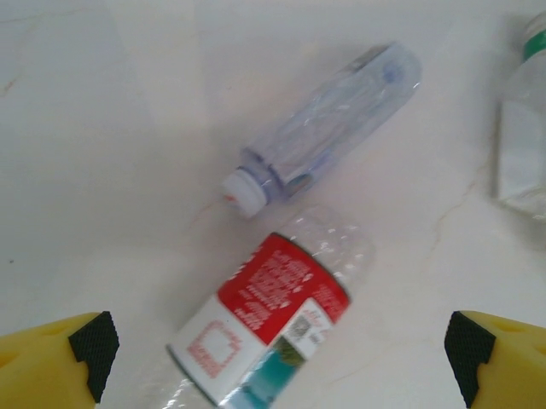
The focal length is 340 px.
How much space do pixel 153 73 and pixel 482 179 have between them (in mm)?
300

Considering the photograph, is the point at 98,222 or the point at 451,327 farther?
the point at 98,222

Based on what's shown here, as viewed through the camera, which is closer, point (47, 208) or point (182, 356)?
point (182, 356)

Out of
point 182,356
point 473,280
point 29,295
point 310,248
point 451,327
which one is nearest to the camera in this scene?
point 451,327

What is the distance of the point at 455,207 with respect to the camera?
0.910 feet

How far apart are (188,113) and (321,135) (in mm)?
117

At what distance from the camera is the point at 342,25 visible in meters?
0.33

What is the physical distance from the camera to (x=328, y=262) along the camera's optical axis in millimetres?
193

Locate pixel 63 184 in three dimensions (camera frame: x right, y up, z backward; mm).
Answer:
(-156, 15, -247)

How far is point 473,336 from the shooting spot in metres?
0.08

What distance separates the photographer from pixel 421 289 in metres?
0.25

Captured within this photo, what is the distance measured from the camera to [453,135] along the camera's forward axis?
301 mm

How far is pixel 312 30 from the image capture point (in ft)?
1.06

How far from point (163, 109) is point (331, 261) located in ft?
0.61

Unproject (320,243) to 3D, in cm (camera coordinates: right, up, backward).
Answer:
(2.8, -2.3, -20.0)

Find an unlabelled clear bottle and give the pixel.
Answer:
(324, 128)

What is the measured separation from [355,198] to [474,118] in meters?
0.15

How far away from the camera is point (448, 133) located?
30.2cm
